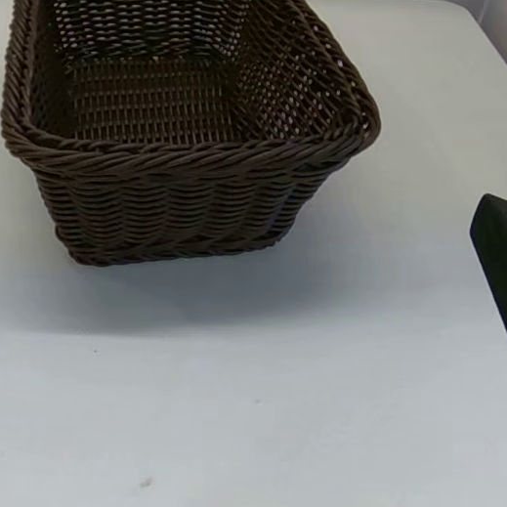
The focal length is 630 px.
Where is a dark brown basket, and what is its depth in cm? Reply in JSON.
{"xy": [190, 105], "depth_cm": 50.5}
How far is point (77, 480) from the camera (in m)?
0.275
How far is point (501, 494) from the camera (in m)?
0.273
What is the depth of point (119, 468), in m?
0.279
